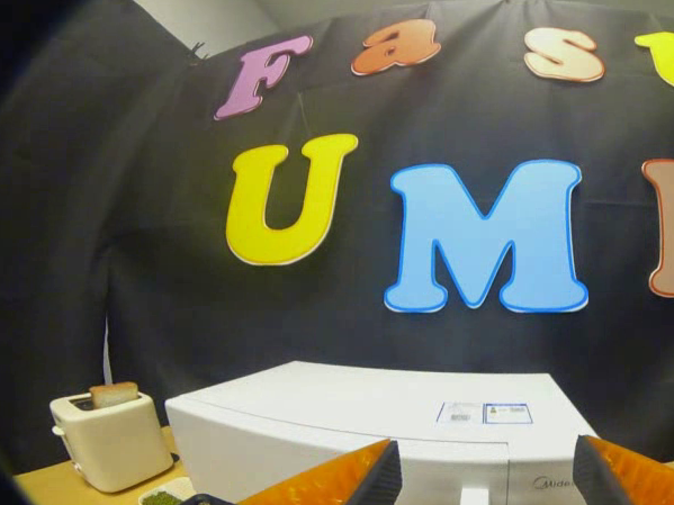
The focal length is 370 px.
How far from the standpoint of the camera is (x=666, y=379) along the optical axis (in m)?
0.396

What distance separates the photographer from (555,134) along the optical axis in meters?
0.572

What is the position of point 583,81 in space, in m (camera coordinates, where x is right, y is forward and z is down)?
(0.462, 0.582, -0.450)

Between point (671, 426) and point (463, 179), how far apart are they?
65.7 cm

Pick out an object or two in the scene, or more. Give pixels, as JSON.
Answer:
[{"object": "small pale dish", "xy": [162, 496]}, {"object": "cream toaster", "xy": [111, 440]}]

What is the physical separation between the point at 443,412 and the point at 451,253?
1.152 ft

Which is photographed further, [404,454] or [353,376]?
[353,376]

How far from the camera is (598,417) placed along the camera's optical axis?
43.7 centimetres

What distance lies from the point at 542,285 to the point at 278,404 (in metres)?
0.448

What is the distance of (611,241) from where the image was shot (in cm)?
48.7

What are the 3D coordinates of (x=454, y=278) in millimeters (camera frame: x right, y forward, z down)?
(193, 586, 49)

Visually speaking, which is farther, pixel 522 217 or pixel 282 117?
pixel 282 117

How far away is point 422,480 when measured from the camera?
21.2cm

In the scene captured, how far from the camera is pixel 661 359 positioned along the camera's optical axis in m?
0.410

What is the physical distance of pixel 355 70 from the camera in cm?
83.0

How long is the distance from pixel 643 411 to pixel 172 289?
1041mm

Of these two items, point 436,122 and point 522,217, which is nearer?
point 522,217

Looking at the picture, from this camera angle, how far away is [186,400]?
34.1 cm
